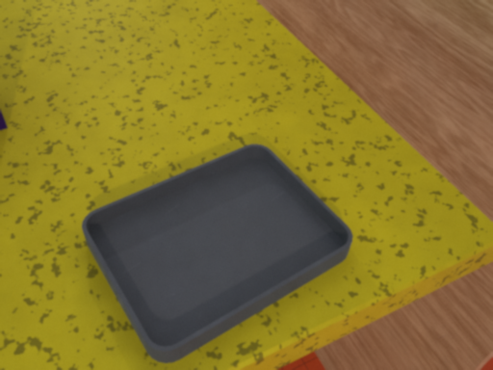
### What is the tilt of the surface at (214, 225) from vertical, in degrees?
90°

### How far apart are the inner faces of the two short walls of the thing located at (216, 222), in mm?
126 mm

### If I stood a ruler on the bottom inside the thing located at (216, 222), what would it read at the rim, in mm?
11 mm

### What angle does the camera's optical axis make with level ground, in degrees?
47°

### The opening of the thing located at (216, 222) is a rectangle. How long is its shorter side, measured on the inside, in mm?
96 mm

